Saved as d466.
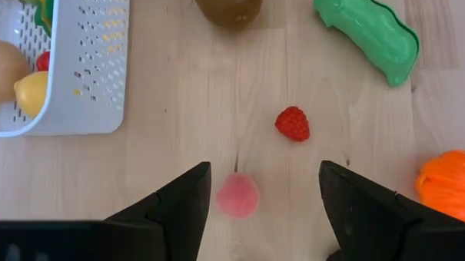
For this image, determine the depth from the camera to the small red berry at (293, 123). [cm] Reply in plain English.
From the lens, the small red berry at (293, 123) is about 18.3 centimeters away.
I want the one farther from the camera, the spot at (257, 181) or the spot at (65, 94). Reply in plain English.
Between the spot at (257, 181) and the spot at (65, 94), the greater distance from the camera belongs to the spot at (257, 181).
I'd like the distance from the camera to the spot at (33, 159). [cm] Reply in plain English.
By my estimate, the spot at (33, 159) is 23.1 centimeters from the camera.
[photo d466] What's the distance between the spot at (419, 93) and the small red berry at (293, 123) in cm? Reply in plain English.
The vector from the spot at (419, 93) to the small red berry at (293, 123) has a length of 10.0 centimeters.
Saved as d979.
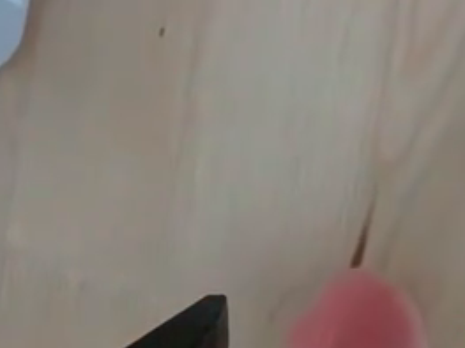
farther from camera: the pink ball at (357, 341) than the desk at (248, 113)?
no
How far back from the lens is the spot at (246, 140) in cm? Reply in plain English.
Looking through the camera, the spot at (246, 140) is about 15.1 centimeters away.
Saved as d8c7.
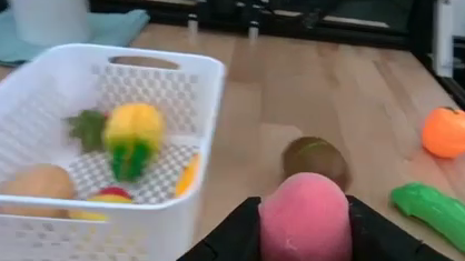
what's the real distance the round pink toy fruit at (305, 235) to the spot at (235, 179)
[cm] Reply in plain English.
The actual distance between the round pink toy fruit at (305, 235) and the spot at (235, 179) is close to 23.9 centimeters.
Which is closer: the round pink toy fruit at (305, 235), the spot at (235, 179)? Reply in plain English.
Between the round pink toy fruit at (305, 235) and the spot at (235, 179), the one more in the foreground is the round pink toy fruit at (305, 235).
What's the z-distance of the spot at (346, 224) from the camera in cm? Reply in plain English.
The spot at (346, 224) is at a depth of 8.6 centimeters.
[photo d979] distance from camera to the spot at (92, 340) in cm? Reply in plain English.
The spot at (92, 340) lies at roughly 15.6 centimeters from the camera.
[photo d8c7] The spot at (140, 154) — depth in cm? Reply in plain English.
From where the picture was taken, the spot at (140, 154) is about 30.2 centimeters away.
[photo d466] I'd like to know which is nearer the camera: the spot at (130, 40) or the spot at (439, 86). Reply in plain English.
Comparing how far the spot at (130, 40) and the spot at (439, 86) are from the camera, the nearer is the spot at (439, 86).
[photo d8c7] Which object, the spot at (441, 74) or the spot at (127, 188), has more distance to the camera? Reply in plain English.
Between the spot at (441, 74) and the spot at (127, 188), the greater distance from the camera belongs to the spot at (441, 74).
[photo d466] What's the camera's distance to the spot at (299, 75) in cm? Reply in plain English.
By my estimate, the spot at (299, 75) is 20.1 centimeters from the camera.
